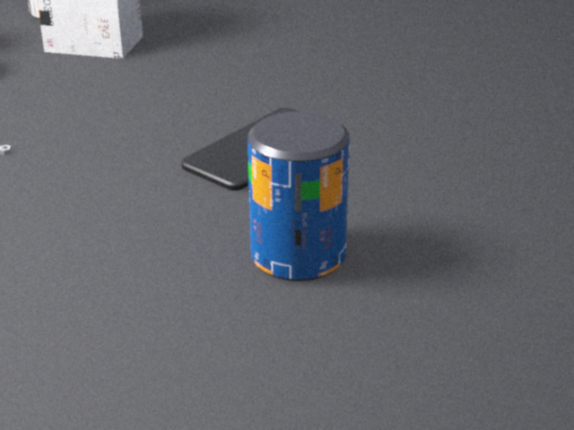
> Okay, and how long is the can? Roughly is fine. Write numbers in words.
thirteen centimetres
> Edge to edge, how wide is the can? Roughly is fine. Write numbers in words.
seven centimetres
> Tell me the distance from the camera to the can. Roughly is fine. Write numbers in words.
seventy centimetres
